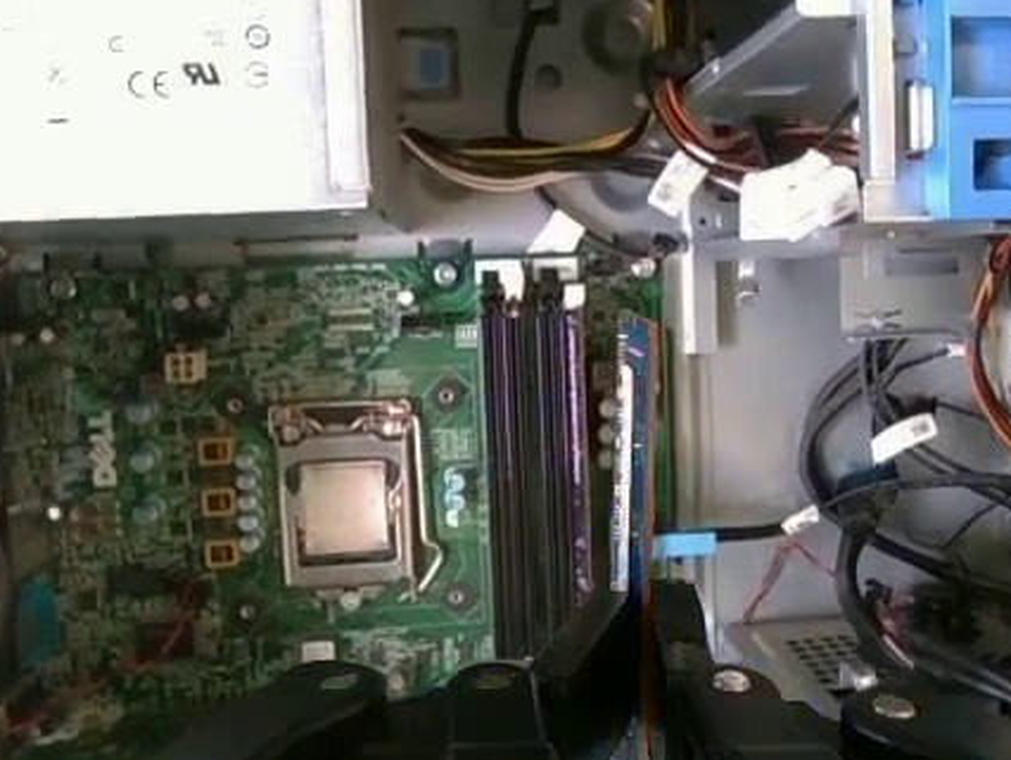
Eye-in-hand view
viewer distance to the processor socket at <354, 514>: 33.6 centimetres
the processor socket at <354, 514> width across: 5.0 centimetres
